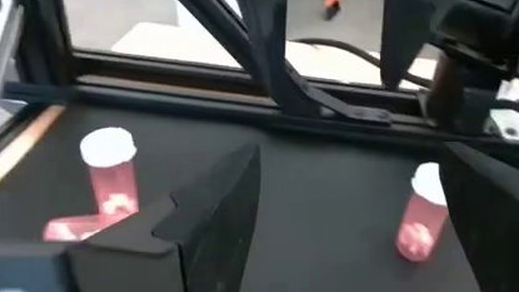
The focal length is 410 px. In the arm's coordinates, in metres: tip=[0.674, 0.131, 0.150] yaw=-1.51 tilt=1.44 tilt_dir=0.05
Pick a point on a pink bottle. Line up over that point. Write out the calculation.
Pink bottle: pixel (106, 144)
Where the gripper would land: below the picture
Error right in the picture ≈ -0.119 m
Error up in the picture ≈ 0.096 m
Picture right, in the arm's axes = (cos(yaw), sin(yaw)) = (cos(-1.51), sin(-1.51)) = (0.061, -0.998)
Picture up, in the arm's axes = (-sin(yaw), cos(yaw)) = (0.998, 0.061)
Move = error right × picture right + error up × picture up = -0.119 × (0.061, -0.998) + 0.096 × (0.998, 0.061) = (0.089, 0.125) m
Goal = tip + move = (0.674, 0.131) + (0.089, 0.125) = (0.763, 0.256) m
Distance to move = √(0.089² + 0.125²) = 0.153 m
Lined up before moving (within 0.02 m)? 0.153 ≥ 0.02, so no
